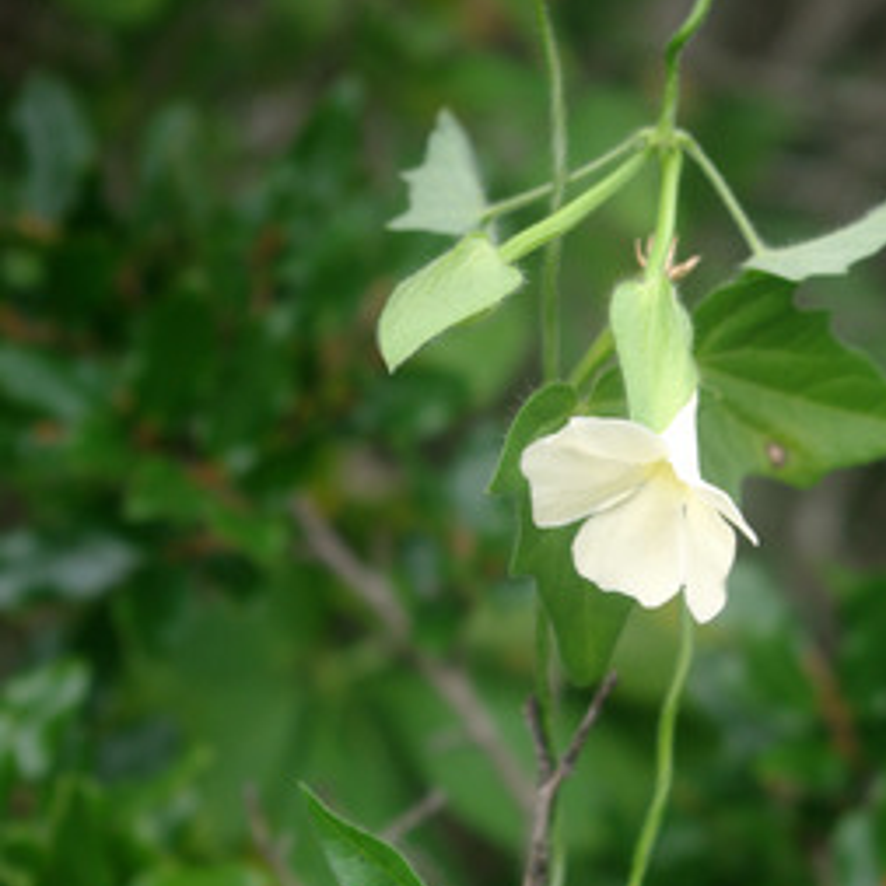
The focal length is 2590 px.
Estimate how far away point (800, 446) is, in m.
0.51
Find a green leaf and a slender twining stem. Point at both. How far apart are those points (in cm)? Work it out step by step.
Green leaf: at (551, 551), depth ≈ 47.7 cm
Slender twining stem: at (555, 78), depth ≈ 48.2 cm
Difference across the image ≈ 8.8 cm
Depth difference = 48.2 - 47.7 = 0.5 cm
Distance = √(difference across the image² + depth difference²) = √(8.8² + 0.5²) = 8.8 cm
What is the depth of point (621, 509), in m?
0.46
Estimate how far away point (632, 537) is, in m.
0.46
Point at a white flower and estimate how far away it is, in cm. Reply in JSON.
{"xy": [639, 509], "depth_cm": 45.8}
